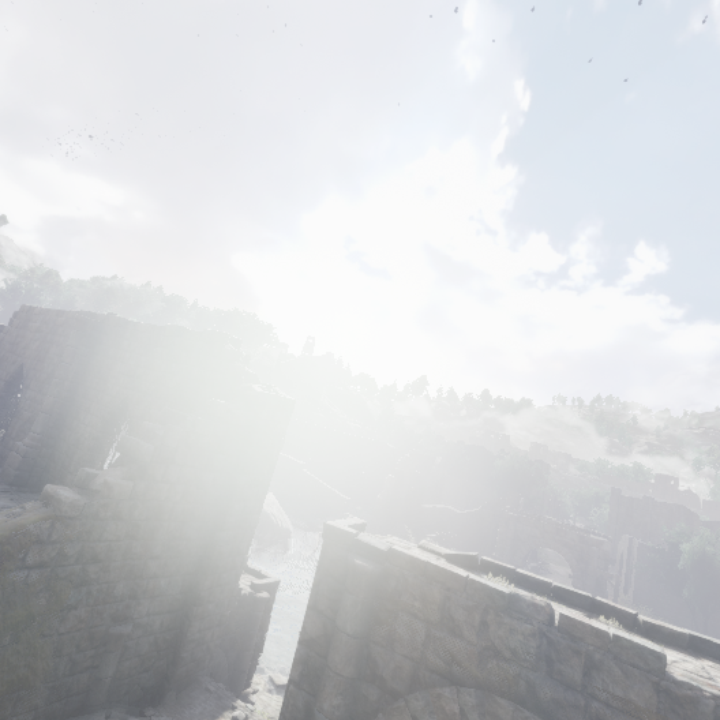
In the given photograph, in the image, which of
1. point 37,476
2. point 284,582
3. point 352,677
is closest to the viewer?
point 352,677

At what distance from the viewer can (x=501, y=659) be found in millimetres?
7265

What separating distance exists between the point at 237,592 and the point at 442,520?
3924 centimetres

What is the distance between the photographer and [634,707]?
654cm

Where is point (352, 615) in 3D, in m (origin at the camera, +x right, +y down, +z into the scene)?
(-0.15, 4.50, 8.03)

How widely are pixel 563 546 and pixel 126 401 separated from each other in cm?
3241

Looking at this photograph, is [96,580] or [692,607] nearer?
[96,580]

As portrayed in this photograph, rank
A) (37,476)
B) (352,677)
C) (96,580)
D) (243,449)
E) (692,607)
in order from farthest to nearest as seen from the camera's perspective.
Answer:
1. (692,607)
2. (37,476)
3. (243,449)
4. (96,580)
5. (352,677)

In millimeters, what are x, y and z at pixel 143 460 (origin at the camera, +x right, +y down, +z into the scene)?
(-4647, 2141, 9365)

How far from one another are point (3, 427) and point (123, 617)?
1534 cm

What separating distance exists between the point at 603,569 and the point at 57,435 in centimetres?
3497

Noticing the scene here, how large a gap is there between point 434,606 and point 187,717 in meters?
6.78

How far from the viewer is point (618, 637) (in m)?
6.79

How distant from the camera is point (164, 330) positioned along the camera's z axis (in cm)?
1511

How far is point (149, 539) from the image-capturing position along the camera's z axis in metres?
9.87

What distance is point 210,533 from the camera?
1134 centimetres

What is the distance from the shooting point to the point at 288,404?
12681mm

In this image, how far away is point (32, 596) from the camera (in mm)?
7932

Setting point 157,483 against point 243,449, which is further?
point 243,449

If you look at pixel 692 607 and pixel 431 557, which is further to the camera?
pixel 692 607

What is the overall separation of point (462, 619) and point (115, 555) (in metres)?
7.01

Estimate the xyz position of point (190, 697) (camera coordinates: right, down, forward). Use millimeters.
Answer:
(-4044, 7962, 10768)

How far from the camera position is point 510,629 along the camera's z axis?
7.31 meters
